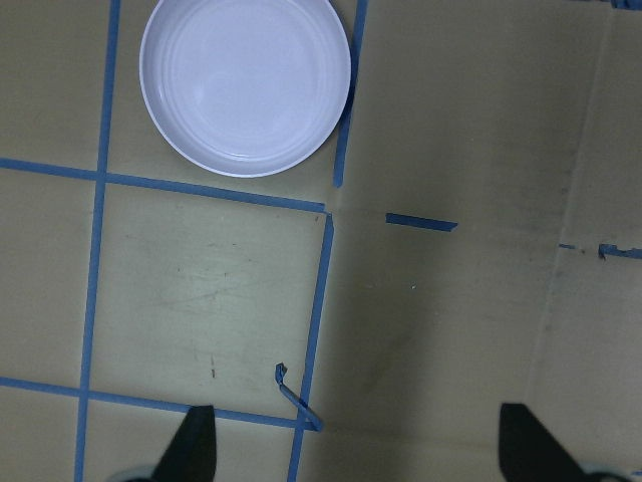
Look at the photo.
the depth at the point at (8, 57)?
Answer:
46.2 centimeters
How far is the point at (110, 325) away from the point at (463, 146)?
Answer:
41.8 centimeters
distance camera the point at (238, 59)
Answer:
45.6 centimeters
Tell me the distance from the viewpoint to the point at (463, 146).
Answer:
47.0 centimeters
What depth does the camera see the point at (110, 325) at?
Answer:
50.1 centimeters
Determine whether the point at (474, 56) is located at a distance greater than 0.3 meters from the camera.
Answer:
yes
